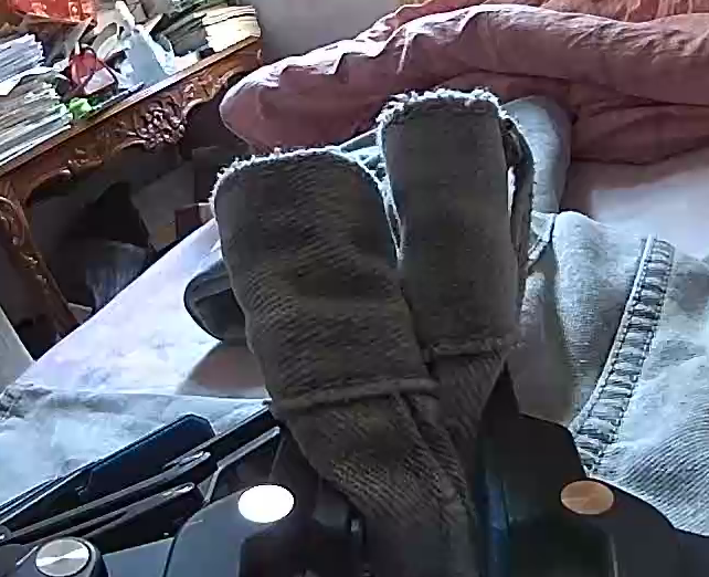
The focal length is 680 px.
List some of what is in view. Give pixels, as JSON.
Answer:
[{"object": "lifted waistband", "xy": [378, 243]}]

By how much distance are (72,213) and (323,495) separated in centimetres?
174.1

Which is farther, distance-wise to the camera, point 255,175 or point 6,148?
point 6,148

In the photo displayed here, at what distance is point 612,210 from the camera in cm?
47.7

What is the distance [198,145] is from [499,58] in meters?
1.057

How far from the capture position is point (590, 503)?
80 mm

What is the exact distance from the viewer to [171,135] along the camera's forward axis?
1.409 metres

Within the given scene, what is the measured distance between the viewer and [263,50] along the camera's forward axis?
1749mm

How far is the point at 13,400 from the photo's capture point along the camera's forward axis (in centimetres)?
57.6

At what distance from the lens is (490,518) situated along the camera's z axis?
0.085 m

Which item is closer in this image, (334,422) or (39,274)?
(334,422)

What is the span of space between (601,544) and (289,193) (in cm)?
6.2

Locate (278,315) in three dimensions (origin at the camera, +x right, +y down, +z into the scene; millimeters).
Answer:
(-11, 4, 95)

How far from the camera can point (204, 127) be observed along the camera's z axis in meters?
1.531

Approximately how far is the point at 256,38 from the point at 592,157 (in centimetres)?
132.1

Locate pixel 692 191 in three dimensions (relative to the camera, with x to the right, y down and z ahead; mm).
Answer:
(244, -65, 443)

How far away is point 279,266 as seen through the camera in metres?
0.096

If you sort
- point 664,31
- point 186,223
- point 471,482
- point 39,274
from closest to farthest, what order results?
point 471,482 < point 664,31 < point 39,274 < point 186,223
